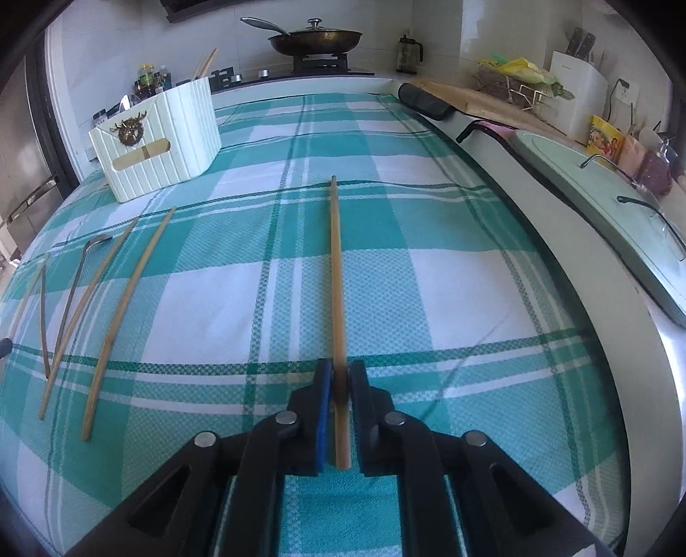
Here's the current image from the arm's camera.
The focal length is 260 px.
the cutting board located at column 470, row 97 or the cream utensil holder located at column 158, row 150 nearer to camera the cream utensil holder
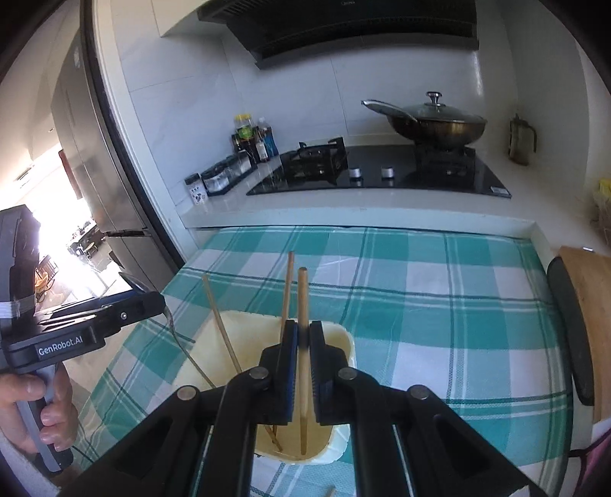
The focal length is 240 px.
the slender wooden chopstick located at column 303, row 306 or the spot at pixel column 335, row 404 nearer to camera the spot at pixel column 335, row 404
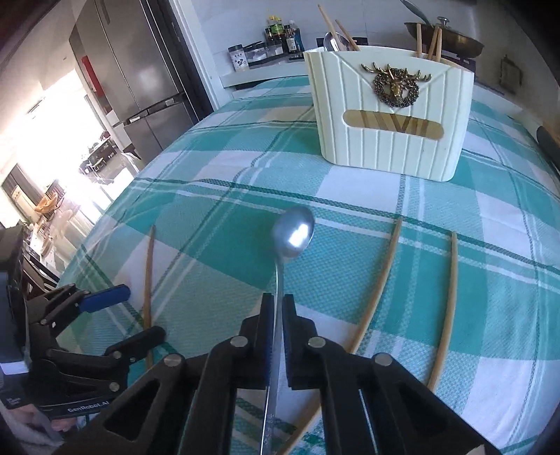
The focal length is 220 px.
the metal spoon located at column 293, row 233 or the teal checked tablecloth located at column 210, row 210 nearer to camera the metal spoon
